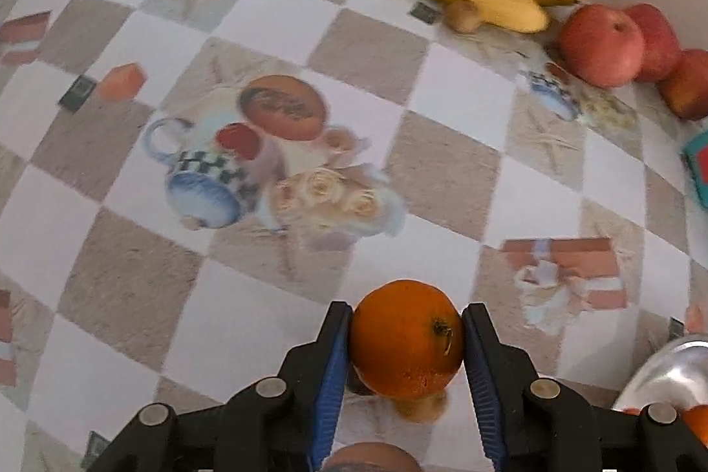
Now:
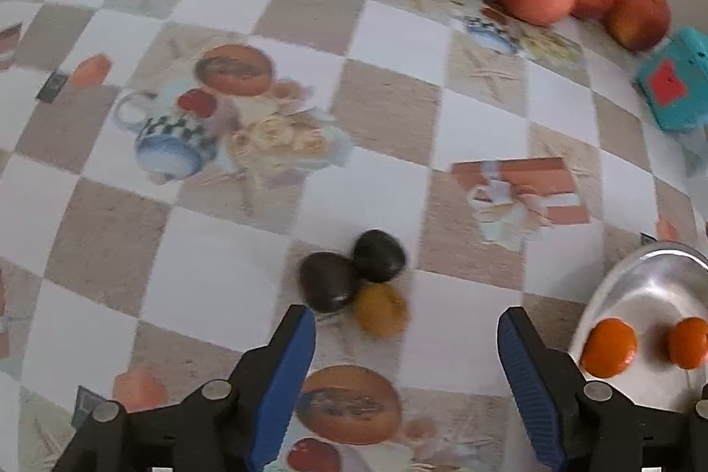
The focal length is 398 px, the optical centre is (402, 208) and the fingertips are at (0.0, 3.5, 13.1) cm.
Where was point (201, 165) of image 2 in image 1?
[239, 215]
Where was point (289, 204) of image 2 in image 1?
[333, 272]
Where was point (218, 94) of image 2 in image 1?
[264, 134]
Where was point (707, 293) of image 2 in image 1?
out of view
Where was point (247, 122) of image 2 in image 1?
[293, 172]
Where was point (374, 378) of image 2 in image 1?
[402, 455]
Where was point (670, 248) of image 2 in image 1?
[699, 340]
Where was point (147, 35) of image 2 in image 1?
[188, 49]
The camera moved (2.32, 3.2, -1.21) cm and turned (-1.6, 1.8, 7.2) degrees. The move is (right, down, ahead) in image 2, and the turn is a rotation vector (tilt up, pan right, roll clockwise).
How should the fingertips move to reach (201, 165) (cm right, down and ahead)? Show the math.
In image 1: (239, 215)
Lens distortion: too large to triangulate
Depth ≈ 19.3 cm
Right of the camera ≈ -10.8 cm
Down from the camera ≈ -2.3 cm
From the fingertips = (right, down, depth) − fingertips = (-10.8, -2.3, 19.3) − (0.0, 3.5, 13.1) = (-10.8, -5.8, 6.2) cm
Would closing now pinch that exact spot? no
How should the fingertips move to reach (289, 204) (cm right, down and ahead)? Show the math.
In image 1: (333, 272)
Lens distortion: small
Corrected for the turn = (333, 272) rotated by (1.6, -1.8, -7.2) degrees = (328, 270)
Shift in y = 270 − 204 = 66 px
Pixels from centre = 270 − 208 = 62 px
Depth = (focal length × move down − pixels from centre × move ahead) / shift = (398 × 3.2 − 62 × (-1.21)) / 66 = (1273.6 − (-75.02)) / 66 = 1348.62 / 66 = 20.4 cm
Right of the camera = (x − centre x) × depth / focal length = (289 − 402) × 20.4 / 398 = -5.8 cm
Down from the camera = (y − centre y) × depth / focal length = (204 − 208) × 20.4 / 398 = -0.2 cm
From the fingertips = (right, down, depth) − fingertips = (-5.8, -0.2, 20.4) − (0.0, 3.5, 13.1) = (-5.8, -3.7, 7.3) cm
Would closing now pinch that exact spot? no
